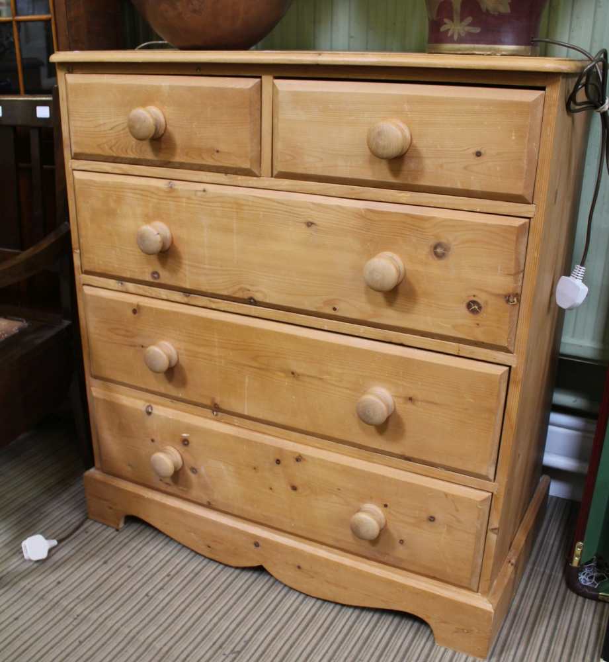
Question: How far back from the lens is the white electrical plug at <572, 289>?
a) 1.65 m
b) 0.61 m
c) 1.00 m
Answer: a)

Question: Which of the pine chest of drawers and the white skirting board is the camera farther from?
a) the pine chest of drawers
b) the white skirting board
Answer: b)

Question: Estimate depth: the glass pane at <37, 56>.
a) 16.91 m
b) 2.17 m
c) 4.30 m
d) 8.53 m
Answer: b)

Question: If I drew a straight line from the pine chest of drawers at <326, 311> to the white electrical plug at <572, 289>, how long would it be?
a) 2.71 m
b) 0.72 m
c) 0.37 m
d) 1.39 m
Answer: c)

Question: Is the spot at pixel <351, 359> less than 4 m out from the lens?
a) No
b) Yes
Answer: b)

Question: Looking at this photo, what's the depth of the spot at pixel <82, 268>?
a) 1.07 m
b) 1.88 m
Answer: b)

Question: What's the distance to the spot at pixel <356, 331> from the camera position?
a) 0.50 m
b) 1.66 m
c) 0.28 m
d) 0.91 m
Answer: b)

